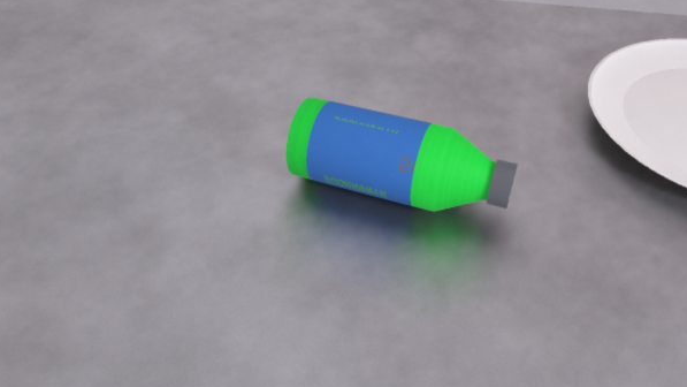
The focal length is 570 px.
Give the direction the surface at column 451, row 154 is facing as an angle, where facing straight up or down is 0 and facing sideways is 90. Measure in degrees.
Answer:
~35 degrees.
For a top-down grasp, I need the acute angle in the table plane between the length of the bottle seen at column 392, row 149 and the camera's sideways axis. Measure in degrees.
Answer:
~22 degrees.
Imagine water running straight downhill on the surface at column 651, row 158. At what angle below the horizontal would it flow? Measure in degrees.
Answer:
~20 degrees.
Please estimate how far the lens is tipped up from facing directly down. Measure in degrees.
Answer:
~44 degrees.
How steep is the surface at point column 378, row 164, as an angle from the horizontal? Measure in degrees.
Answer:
~59 degrees.
